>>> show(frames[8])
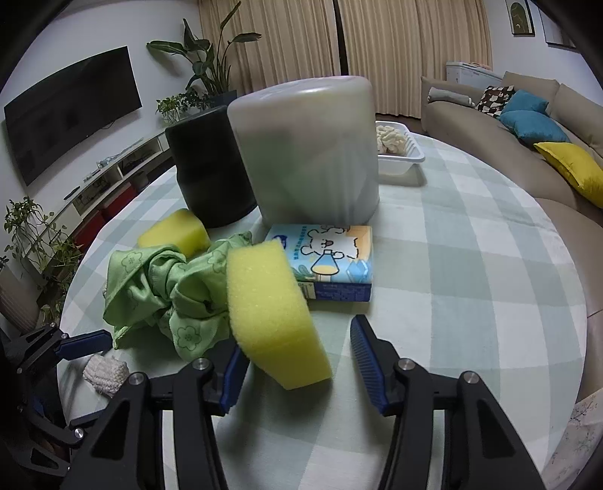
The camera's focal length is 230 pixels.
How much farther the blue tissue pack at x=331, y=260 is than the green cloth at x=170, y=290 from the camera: 0.03m.
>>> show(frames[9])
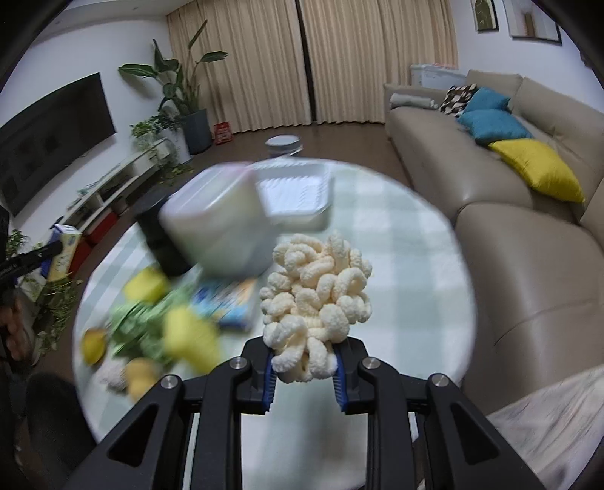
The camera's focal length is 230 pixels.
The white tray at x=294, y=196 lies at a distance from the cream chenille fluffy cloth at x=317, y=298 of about 0.36m.
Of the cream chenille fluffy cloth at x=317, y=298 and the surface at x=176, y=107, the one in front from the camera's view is the cream chenille fluffy cloth at x=317, y=298.
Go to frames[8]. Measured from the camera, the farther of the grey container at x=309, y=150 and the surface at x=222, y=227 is the surface at x=222, y=227.
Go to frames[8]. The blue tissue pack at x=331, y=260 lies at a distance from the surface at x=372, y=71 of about 2.86m.
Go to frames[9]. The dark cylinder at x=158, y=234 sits 0.27m from the camera.
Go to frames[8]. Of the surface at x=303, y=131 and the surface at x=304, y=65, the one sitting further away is the surface at x=304, y=65.
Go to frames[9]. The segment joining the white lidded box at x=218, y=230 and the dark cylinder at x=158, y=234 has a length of 0.12m.
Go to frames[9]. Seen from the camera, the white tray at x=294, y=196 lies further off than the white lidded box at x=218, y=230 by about 0.20m.
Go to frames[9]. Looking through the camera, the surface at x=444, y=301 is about 0.22m away.
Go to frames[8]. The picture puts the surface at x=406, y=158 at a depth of 0.22m.
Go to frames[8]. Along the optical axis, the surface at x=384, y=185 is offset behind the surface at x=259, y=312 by 0.17m.
